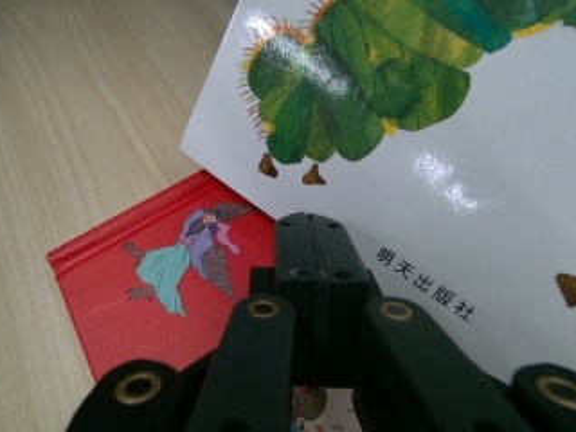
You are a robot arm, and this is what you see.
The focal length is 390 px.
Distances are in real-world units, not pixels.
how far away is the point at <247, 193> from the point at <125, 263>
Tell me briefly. Around 0.043 metres, point to point.
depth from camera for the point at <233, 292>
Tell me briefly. It's about 0.111 metres away.
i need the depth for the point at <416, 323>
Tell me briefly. It's about 0.062 metres away.
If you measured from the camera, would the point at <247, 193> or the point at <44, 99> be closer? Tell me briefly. The point at <247, 193>, by the look of it.
